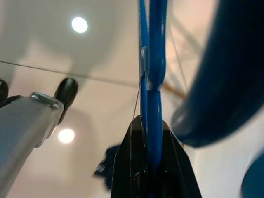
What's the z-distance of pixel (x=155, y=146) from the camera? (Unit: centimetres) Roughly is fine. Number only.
7

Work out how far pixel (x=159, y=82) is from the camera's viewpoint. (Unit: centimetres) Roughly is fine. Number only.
6

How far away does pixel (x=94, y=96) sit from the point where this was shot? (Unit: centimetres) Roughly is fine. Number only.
67

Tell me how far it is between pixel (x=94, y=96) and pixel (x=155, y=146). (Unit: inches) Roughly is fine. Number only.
24

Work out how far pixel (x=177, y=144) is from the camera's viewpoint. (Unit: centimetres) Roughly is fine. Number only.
8

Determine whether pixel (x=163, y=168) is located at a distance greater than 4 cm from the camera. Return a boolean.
true

